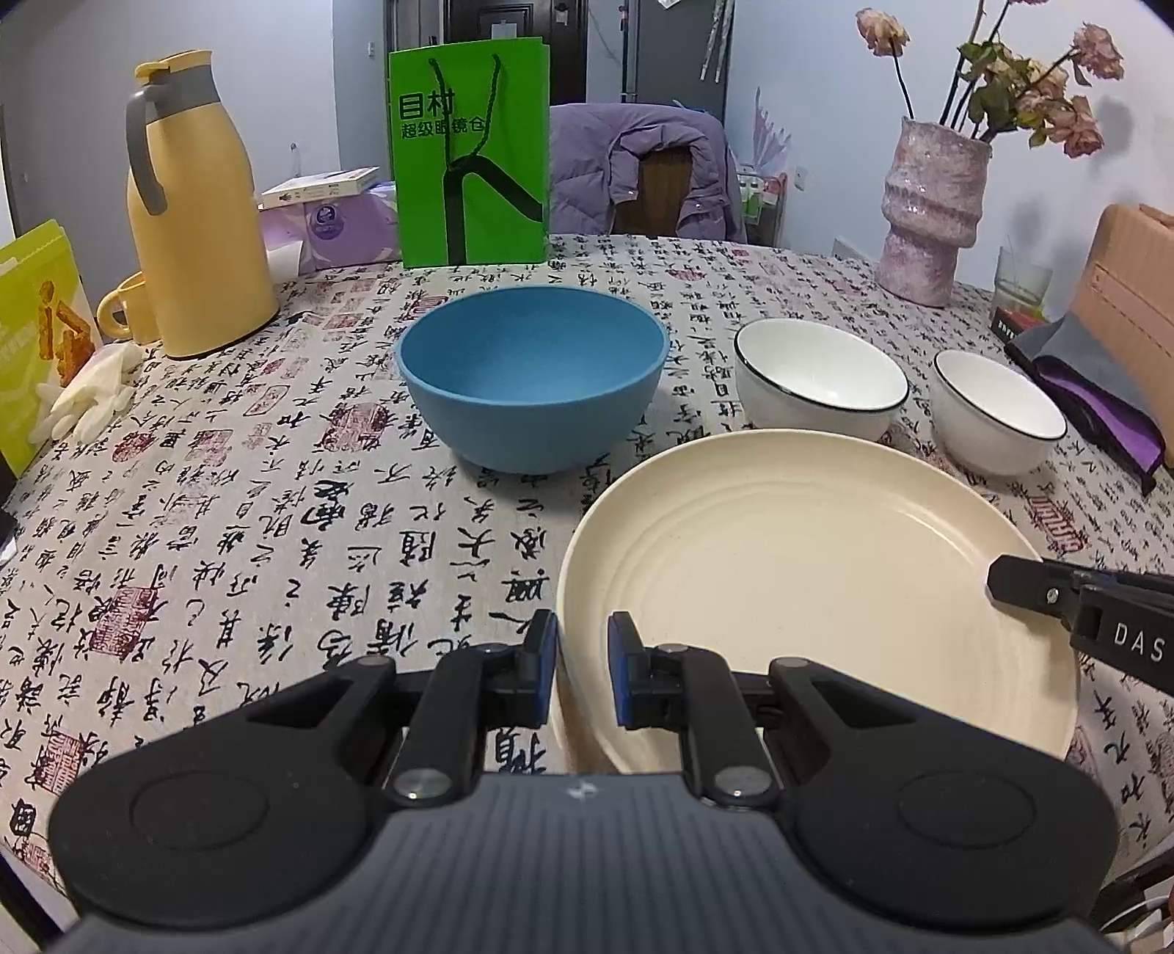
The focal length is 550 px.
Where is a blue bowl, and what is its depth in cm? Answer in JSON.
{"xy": [532, 381], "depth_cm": 36.6}
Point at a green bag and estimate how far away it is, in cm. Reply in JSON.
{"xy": [469, 150], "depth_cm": 52.6}
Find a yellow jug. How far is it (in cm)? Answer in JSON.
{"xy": [194, 205], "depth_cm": 36.6}
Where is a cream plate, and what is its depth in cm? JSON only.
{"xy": [807, 587], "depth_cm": 20.6}
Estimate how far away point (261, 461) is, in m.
0.33
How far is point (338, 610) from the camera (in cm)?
24.1
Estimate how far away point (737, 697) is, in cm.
8.3
